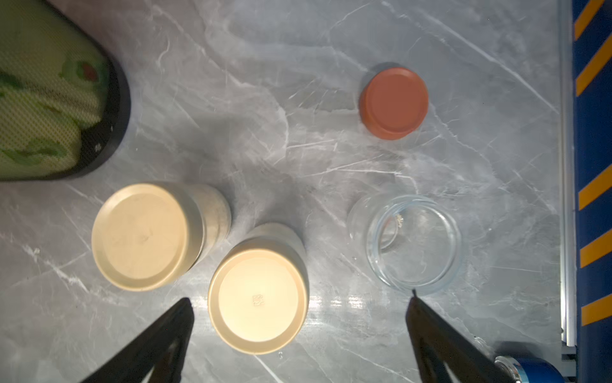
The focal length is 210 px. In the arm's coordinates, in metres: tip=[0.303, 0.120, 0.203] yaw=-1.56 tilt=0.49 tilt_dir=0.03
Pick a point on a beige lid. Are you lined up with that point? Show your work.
Beige lid: at (258, 291)
Going straight down, the gripper lands at: (301, 231)
Error right in the image ≈ -0.034 m
Error up in the image ≈ -0.027 m
Image right, in the arm's axes = (cos(yaw), sin(yaw)) = (cos(-1.56), sin(-1.56)) = (0.011, -1.000)
Image up, in the arm's axes = (-sin(yaw), cos(yaw)) = (1.000, 0.011)
Move = error right × image right + error up × image up = -0.034 × (0.011, -1.000) + (-0.027) × (1.000, 0.011) = (-0.027, 0.034) m
Goal = tip + move = (0.303, 0.120) + (-0.027, 0.034) = (0.276, 0.154) m
Length of the move = √((-0.027)² + 0.034²) = 0.043 m
Lined up (within 0.02 m)? 0.043 ≥ 0.02, so no
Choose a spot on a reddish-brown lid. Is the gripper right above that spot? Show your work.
Reddish-brown lid: at (394, 101)
Going straight down, the gripper lands at: (301, 231)
Error right in the image ≈ 0.116 m
Error up in the image ≈ 0.158 m
Image right, in the arm's axes = (cos(yaw), sin(yaw)) = (cos(-1.56), sin(-1.56)) = (0.011, -1.000)
Image up, in the arm's axes = (-sin(yaw), cos(yaw)) = (1.000, 0.011)
Move = error right × image right + error up × image up = 0.116 × (0.011, -1.000) + 0.158 × (1.000, 0.011) = (0.159, -0.114) m
Goal = tip + move = (0.303, 0.120) + (0.159, -0.114) = (0.462, 0.006) m
Length of the move = √(0.159² + (-0.114)²) = 0.196 m
Lined up (within 0.02 m)? 0.196 ≥ 0.02, so no
